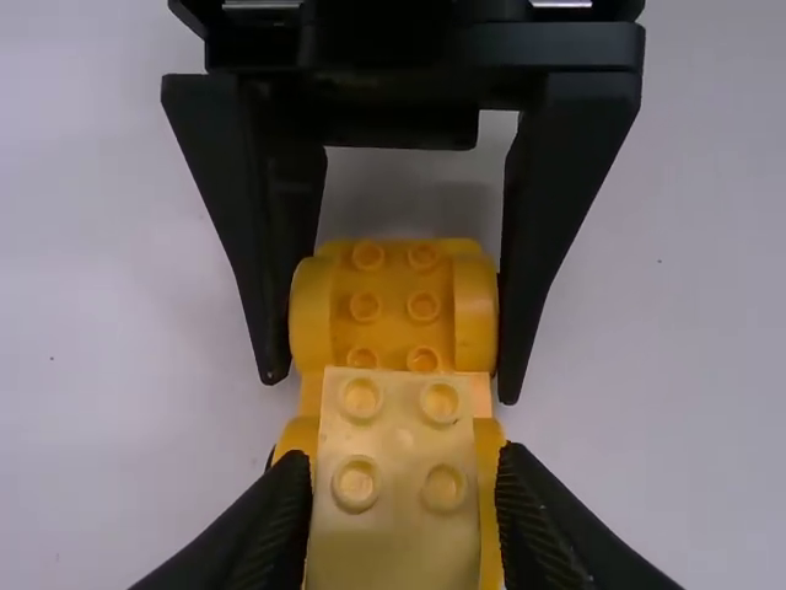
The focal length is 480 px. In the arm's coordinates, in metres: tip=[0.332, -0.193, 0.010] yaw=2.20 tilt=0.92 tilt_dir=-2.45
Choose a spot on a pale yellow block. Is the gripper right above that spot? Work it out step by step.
Pale yellow block: pixel (394, 519)
Spot straight below the gripper: (406, 473)
Offset right in the image: about -0.001 m
Offset up in the image: about -0.009 m
Image right, in the arm's axes = (cos(yaw), sin(yaw)) = (cos(2.20), sin(2.20)) = (-0.589, 0.808)
Image up, in the arm's axes = (-sin(yaw), cos(yaw)) = (-0.808, -0.589)
Move = offset right * image right + offset up * image up = -0.001 * (-0.589, 0.808) + (-0.009) * (-0.808, -0.589) = (0.008, 0.004) m
New position = tip + move = (0.332, -0.193) + (0.008, 0.004) = (0.340, -0.189) m
Length of the move = sqrt(0.008^2 + 0.004^2) = 0.009 m
Lined up (within 0.02 m)? 0.009 < 0.02, so yes
